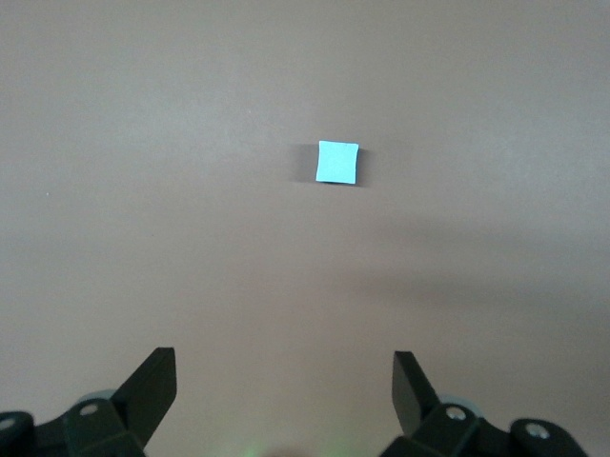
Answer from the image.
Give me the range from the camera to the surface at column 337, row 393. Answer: Roughly 67.2 cm from the viewpoint.
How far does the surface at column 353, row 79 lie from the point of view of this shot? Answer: 59.0 cm, roughly.
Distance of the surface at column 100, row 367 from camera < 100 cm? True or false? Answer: True.
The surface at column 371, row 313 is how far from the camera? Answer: Depth: 64.7 cm.
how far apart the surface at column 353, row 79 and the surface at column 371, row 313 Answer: Straight line: 39.4 cm.
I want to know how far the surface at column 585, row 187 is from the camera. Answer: Maybe 59.8 cm.
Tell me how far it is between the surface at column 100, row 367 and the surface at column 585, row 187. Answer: 90.9 cm or so.
